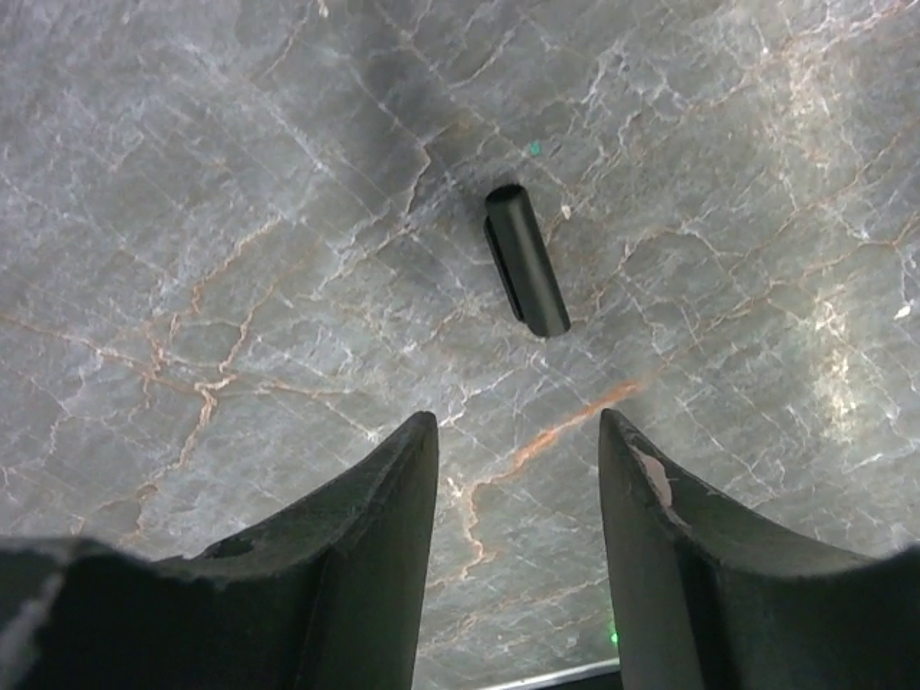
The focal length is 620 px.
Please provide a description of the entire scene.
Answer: A small, dark cylindrical object with a clip-like strip along its side, resembling a pen cap, lies on a grey, marble-like surface. Two black gripper fingers extend into view from the bottom of the photo, with the object lying beyond their tips. Light reflects off the right side of the surface.
What width must the gripper clear to close on the small black cap near 526,260? (in inches)
Answer: 0.6 inches
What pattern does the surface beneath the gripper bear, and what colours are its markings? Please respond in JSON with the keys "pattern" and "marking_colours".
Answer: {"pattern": "marble-like veining", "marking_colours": ["white", "orange-brown"]}
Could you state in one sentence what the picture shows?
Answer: The picture shows a small, dark object resembling a pen cap on a veined grey surface, with the two black fingers of a gripper in the foreground.
Can you estimate how long the small black cap near 526,260 is? (in inches)
Answer: 1.7 inches
